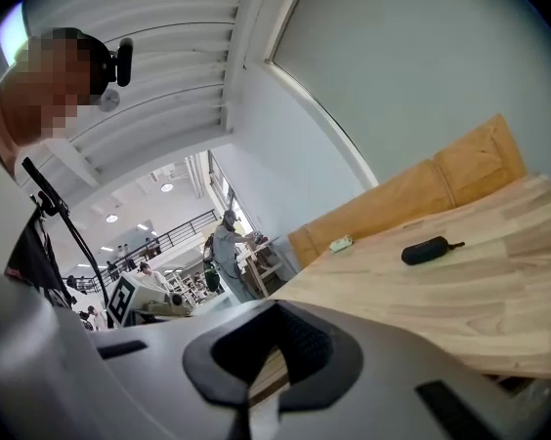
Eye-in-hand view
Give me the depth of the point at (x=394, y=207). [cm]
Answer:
roughly 70.2 cm
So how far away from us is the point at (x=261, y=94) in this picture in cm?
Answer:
roughly 116.8 cm
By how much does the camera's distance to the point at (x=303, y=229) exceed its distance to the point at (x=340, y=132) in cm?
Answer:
roughly 53.4 cm
